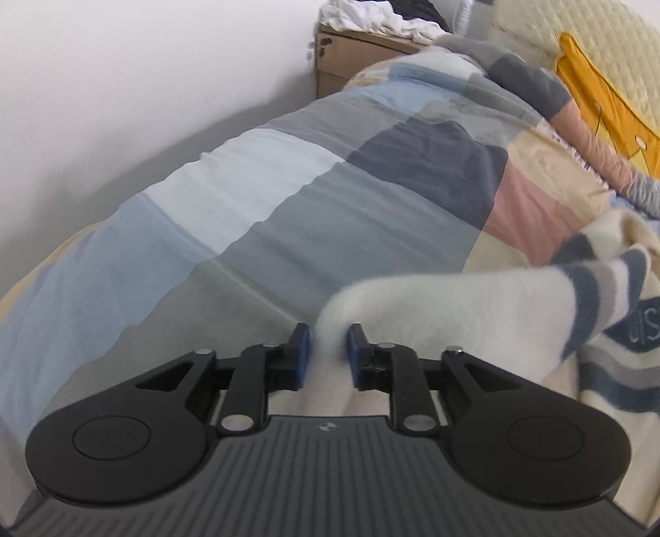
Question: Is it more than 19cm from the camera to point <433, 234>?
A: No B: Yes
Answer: B: Yes

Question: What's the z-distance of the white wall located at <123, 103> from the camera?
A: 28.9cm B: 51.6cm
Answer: B: 51.6cm

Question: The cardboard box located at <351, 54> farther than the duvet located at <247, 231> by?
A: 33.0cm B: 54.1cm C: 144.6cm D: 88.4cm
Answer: B: 54.1cm

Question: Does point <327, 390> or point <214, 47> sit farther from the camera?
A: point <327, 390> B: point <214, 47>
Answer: B: point <214, 47>

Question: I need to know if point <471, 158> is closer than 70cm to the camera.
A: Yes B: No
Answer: A: Yes

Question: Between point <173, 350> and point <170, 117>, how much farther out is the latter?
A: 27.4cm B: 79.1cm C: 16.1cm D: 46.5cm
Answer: D: 46.5cm

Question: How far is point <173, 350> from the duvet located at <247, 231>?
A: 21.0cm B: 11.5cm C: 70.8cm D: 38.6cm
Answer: B: 11.5cm

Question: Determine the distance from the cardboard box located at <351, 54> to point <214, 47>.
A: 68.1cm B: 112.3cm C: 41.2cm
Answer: C: 41.2cm

